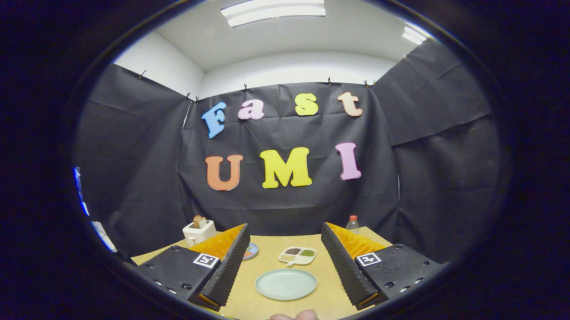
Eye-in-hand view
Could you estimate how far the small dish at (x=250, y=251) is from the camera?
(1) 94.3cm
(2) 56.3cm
2
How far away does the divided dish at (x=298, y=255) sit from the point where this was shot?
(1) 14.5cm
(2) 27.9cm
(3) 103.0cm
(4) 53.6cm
4
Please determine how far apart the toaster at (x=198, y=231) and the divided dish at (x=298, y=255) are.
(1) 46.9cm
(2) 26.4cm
1
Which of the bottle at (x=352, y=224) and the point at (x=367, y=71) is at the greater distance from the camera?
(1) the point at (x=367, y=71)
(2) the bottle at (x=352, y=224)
1
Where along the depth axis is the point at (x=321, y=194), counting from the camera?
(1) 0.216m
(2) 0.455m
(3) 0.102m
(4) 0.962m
4
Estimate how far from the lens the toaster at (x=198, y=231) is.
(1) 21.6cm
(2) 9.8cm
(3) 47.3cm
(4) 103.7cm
3
